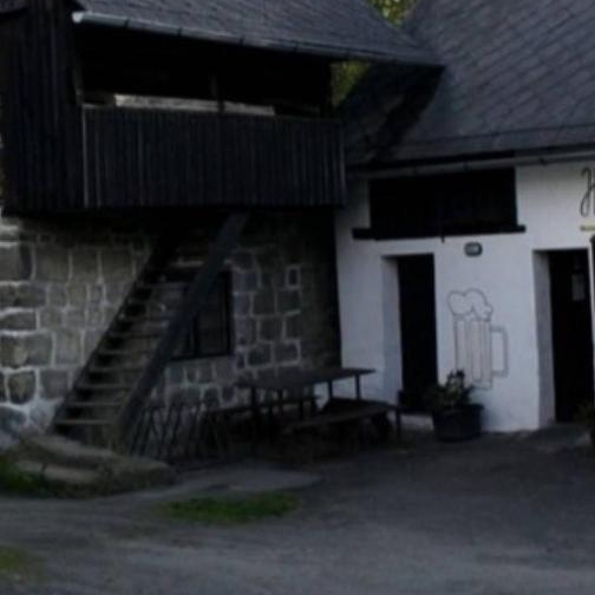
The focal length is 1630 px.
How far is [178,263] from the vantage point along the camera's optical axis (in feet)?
56.1

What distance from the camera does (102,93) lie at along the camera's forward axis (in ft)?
51.9

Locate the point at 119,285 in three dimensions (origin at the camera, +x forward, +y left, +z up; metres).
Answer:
(16.94, 1.85, 0.13)

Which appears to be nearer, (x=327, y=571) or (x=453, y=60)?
(x=327, y=571)

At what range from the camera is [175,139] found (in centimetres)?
1593

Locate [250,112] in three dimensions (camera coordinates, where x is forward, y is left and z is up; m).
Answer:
(17.43, 0.50, 1.98)

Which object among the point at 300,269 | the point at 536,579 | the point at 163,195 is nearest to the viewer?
the point at 536,579

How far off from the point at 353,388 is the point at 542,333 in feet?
8.82

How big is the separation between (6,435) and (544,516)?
5573 millimetres

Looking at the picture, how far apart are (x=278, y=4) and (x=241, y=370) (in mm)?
4095

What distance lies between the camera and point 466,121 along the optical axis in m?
18.1

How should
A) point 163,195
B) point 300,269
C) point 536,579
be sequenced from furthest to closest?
point 300,269
point 163,195
point 536,579

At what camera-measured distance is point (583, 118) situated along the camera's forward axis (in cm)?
1691

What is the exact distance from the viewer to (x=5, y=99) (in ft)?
51.8

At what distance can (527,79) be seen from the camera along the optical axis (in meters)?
18.3

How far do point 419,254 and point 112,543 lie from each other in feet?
25.4

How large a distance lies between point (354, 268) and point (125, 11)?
5.54 metres

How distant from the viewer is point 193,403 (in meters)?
17.6

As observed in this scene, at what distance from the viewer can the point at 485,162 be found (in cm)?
1762

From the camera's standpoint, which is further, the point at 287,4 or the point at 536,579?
the point at 287,4

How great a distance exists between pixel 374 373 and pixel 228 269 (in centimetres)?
230

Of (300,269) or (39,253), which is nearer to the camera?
(39,253)

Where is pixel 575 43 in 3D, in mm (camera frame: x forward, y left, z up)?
(18452, -3150, 2883)
